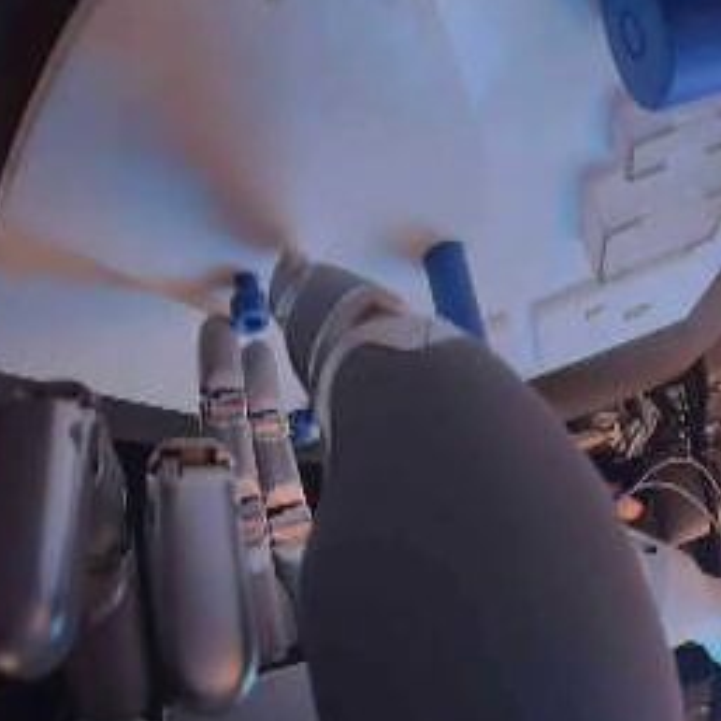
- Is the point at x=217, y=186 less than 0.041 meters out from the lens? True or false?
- false
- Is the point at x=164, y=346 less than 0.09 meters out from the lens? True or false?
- false
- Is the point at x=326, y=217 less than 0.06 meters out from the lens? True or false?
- false
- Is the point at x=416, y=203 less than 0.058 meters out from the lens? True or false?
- false
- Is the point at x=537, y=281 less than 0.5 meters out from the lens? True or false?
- true
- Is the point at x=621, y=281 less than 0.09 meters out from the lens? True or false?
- false
